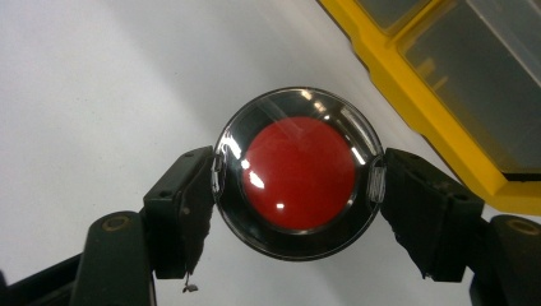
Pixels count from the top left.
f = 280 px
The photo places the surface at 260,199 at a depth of 84 millimeters.
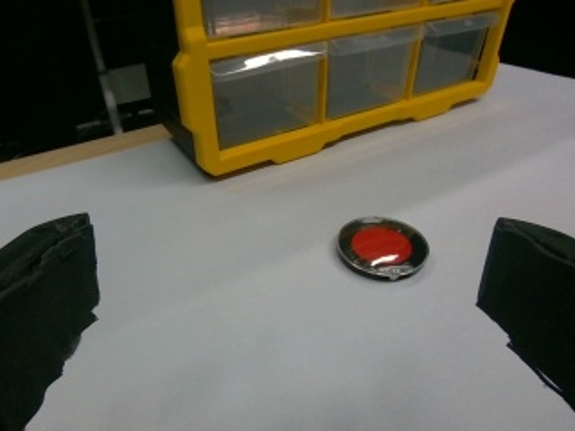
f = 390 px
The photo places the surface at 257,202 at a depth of 337 millimeters.
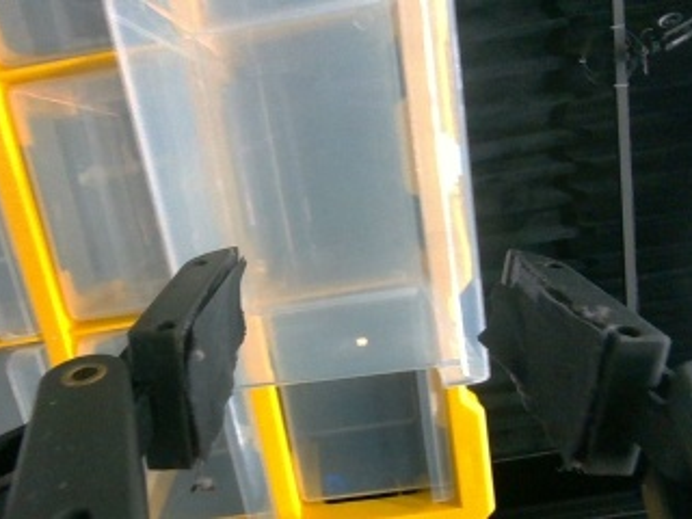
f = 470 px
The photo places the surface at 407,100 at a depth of 202 millimeters.
